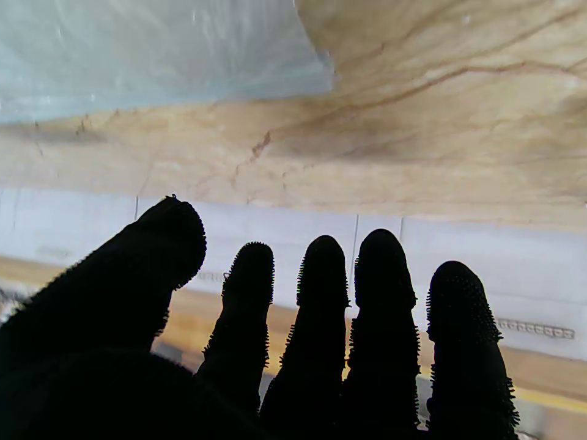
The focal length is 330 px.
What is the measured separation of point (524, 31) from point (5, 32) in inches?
8.91

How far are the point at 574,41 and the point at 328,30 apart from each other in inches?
3.25

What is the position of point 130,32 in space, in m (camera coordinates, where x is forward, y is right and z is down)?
(0.149, -0.071, -0.082)

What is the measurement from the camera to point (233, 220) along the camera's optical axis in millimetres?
456

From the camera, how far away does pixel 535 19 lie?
0.349 ft

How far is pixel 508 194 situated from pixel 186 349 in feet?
1.33

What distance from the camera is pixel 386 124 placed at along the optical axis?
7.21 inches

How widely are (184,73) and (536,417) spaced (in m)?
0.38

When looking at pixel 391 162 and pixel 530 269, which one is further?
pixel 530 269

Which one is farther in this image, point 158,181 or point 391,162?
point 158,181

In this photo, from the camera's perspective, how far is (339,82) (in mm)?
156

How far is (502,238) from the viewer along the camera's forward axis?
33.1 cm

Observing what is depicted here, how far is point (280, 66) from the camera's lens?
0.500ft

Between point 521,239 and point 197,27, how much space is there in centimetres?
33.6

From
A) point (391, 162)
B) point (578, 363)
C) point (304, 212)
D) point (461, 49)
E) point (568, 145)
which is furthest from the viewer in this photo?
point (304, 212)

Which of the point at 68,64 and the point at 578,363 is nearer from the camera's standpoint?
the point at 68,64

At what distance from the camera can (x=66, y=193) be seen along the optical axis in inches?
23.24

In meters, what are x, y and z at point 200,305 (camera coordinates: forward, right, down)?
(0.454, -0.127, 0.118)

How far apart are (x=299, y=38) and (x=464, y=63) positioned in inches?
2.55

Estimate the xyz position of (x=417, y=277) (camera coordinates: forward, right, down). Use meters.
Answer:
(0.352, 0.132, 0.061)

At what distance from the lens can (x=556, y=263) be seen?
0.31 meters

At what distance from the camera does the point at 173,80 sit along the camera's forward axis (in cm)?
18.0

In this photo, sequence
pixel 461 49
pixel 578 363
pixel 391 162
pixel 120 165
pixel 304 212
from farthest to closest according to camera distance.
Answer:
pixel 304 212 → pixel 120 165 → pixel 578 363 → pixel 391 162 → pixel 461 49
